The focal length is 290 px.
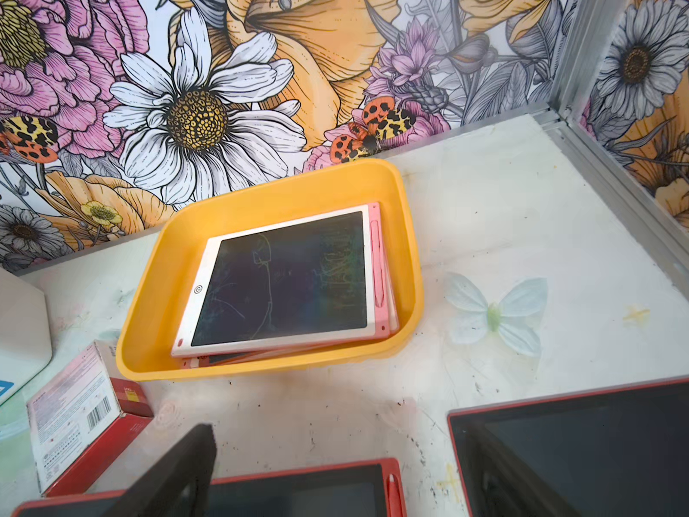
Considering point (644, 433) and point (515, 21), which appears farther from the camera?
point (515, 21)

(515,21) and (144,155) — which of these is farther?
(144,155)

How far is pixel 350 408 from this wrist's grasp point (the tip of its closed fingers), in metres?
0.23

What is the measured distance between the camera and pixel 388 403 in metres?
0.29

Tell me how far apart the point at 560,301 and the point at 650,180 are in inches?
9.25

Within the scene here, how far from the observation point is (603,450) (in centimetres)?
23.8

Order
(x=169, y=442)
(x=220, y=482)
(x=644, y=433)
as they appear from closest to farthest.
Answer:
(x=220, y=482), (x=644, y=433), (x=169, y=442)

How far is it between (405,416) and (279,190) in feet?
1.04

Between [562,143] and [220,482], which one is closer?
[220,482]

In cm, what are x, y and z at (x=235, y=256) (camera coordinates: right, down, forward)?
(-16.5, -0.1, 43.4)

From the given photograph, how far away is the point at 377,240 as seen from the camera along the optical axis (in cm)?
38.1

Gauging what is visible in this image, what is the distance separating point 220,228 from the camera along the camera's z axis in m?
0.47

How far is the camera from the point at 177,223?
17.28 inches

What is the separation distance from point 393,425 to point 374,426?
19 mm

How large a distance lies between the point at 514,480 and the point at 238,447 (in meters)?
0.32

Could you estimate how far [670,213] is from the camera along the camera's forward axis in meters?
0.37

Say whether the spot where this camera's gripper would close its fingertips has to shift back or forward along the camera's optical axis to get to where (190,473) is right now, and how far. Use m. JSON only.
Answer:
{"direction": "back", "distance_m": 0.018}

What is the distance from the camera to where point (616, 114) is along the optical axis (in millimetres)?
421

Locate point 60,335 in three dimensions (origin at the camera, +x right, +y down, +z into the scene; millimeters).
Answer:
(-470, 119, 466)

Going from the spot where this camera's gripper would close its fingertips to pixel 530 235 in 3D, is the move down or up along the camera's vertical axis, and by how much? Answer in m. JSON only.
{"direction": "up", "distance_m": 0.080}

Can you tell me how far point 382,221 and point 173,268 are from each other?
31.1 cm

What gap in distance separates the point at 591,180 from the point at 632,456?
29.7 centimetres

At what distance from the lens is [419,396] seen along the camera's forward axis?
0.956 feet

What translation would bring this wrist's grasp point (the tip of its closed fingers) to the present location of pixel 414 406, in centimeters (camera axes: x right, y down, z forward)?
(7.1, 8.5, 19.5)

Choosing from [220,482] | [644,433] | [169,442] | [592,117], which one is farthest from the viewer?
[592,117]

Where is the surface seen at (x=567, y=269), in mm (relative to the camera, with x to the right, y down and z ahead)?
(246, 12, 325)

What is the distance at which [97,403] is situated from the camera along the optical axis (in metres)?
0.33
